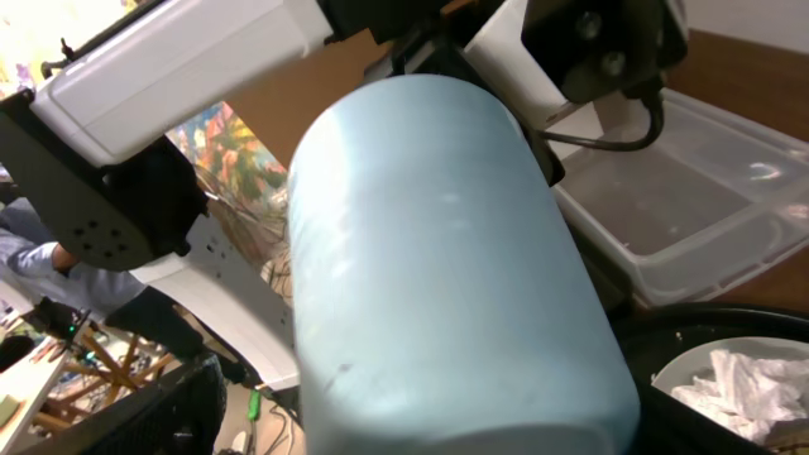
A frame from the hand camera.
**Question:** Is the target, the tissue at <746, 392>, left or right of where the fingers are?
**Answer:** right

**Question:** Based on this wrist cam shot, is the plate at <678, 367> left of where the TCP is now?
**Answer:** Nope

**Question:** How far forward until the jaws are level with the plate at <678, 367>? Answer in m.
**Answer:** 0.220

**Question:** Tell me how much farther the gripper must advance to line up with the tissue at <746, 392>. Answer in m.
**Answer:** 0.171

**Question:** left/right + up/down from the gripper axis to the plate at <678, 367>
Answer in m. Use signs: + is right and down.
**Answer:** (0.257, 0.206)

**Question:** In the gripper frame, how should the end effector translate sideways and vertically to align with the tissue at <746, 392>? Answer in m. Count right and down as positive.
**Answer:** (0.275, 0.185)

